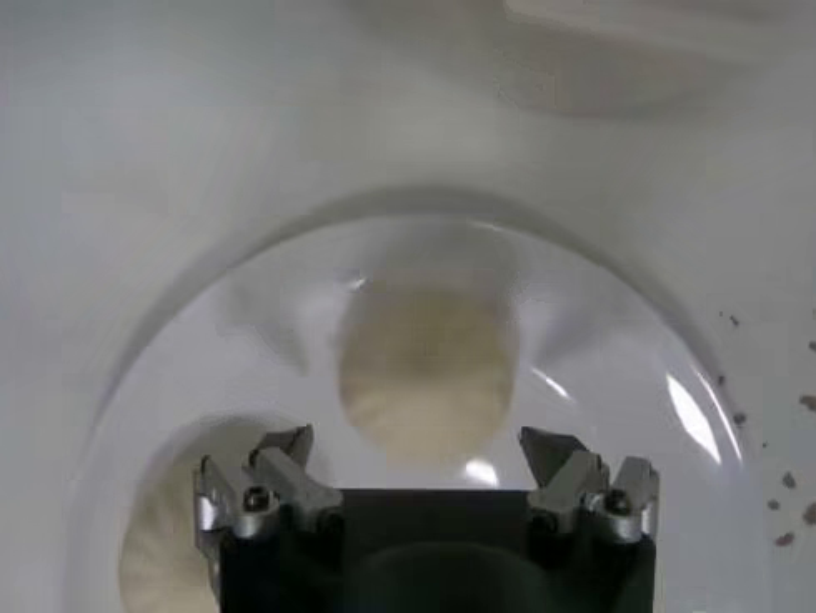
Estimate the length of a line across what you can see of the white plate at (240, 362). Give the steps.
True span ≈ 29.1 cm
Edge pixels: (103, 414), (728, 412)
Span in pixels = √((728 - 103)² + (414 - 412)²) = 625 px
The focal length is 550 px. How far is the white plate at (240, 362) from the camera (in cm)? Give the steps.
Depth = focal length × true span / span in pixels = 550 × 29.1 / 625 = 25.6 cm
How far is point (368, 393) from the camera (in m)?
0.266
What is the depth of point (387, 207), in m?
0.279
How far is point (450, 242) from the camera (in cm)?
25.4
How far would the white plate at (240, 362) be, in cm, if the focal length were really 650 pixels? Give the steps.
Depth = focal length × true span / span in pixels = 650 × 29.1 / 625 = 30.3 cm
